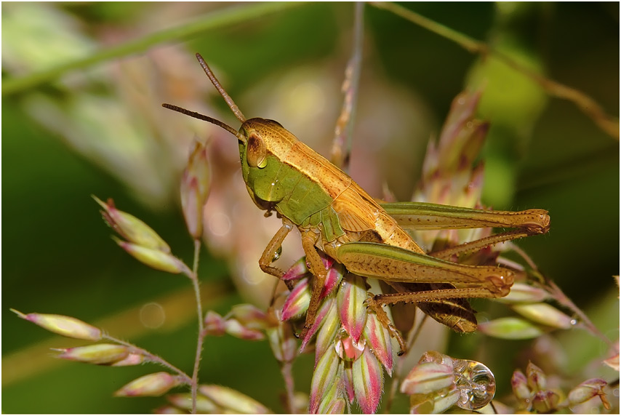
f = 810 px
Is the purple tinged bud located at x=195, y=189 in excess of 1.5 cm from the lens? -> yes
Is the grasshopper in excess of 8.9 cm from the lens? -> no
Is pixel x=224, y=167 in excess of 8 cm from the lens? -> no
